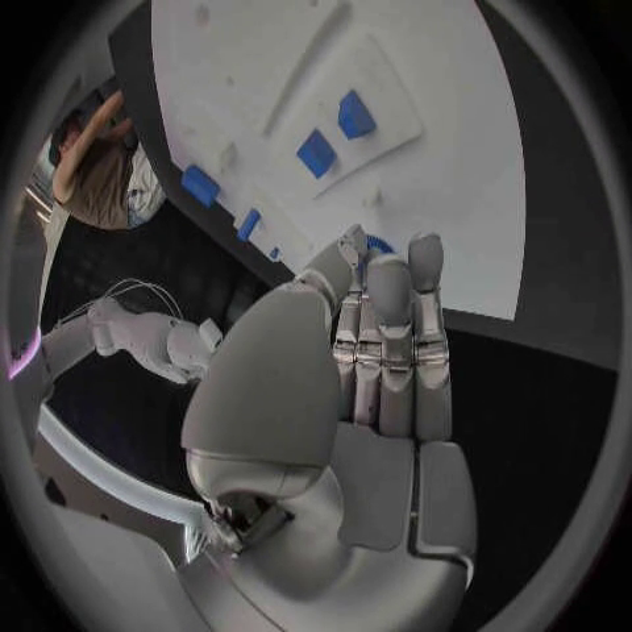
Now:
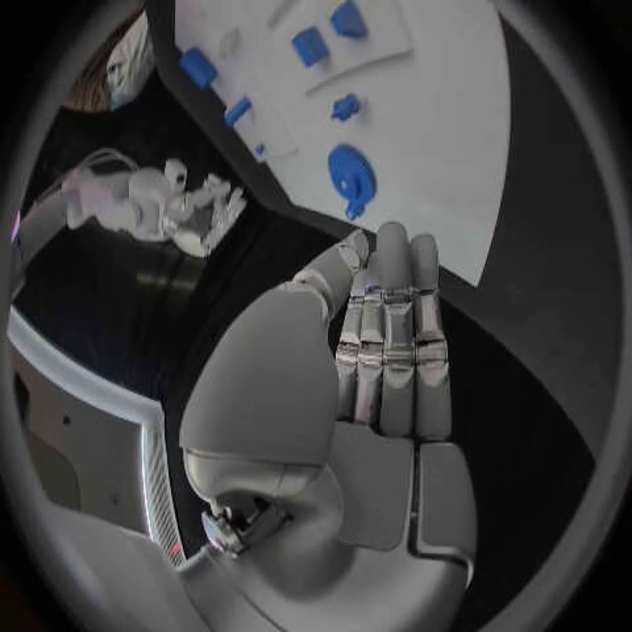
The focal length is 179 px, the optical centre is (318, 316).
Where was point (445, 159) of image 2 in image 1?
[465, 224]
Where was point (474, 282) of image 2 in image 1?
[510, 317]
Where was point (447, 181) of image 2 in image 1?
[469, 242]
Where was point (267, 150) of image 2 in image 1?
[282, 252]
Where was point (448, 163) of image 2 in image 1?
[468, 227]
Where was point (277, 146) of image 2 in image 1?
[291, 247]
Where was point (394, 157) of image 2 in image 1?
[414, 236]
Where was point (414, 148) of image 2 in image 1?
[432, 222]
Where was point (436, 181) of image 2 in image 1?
[459, 245]
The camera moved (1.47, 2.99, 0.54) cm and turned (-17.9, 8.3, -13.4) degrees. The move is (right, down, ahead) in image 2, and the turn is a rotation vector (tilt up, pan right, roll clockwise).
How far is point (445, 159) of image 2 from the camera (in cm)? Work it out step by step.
Same point in image 1: (465, 224)
Lens distortion: too large to triangulate
Depth: about 8.5 cm
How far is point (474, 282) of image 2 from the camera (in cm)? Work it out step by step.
Same point in image 1: (510, 317)
Lens distortion: too large to triangulate
Depth: about 13.5 cm
